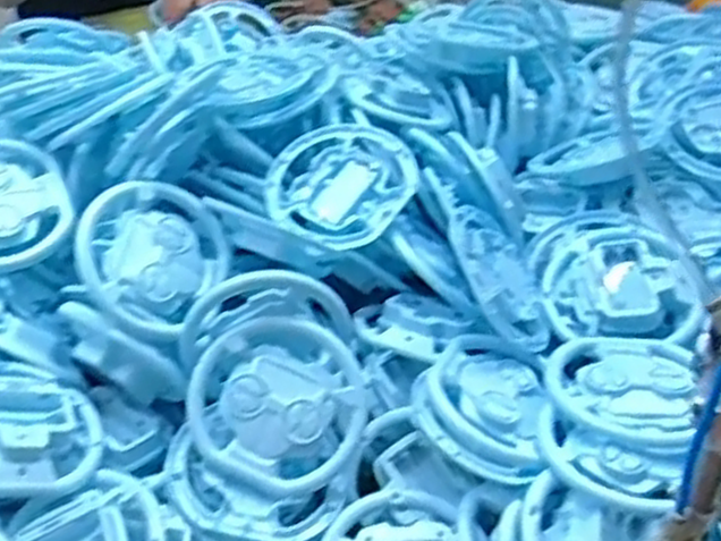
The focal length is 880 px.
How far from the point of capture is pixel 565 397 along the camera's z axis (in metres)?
0.536

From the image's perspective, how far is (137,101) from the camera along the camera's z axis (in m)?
0.612

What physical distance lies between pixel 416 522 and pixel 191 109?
0.985 ft

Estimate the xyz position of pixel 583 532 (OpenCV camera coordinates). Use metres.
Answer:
(0.118, 0.140, 0.483)

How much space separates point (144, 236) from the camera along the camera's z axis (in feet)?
1.801

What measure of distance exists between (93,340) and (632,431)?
32.5 cm

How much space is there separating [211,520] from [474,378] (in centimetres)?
18.3

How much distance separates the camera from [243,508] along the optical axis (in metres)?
0.506

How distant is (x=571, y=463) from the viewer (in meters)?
0.509

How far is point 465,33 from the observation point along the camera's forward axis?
0.770m

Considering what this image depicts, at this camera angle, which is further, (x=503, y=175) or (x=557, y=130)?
(x=557, y=130)

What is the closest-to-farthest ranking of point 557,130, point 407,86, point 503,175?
point 503,175 → point 407,86 → point 557,130

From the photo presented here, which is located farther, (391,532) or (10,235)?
(10,235)

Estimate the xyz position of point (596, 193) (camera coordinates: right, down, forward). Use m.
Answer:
(0.182, -0.060, 0.702)

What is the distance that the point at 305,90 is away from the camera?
682 millimetres

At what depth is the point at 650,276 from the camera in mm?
611

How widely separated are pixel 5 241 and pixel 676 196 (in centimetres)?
49.7

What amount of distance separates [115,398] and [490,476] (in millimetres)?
240

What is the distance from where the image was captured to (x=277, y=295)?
53.9 centimetres

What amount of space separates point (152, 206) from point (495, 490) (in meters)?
0.274

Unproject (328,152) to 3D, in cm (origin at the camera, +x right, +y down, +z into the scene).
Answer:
(-2.4, -8.7, 65.0)

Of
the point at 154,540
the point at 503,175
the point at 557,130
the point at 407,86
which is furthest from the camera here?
the point at 557,130
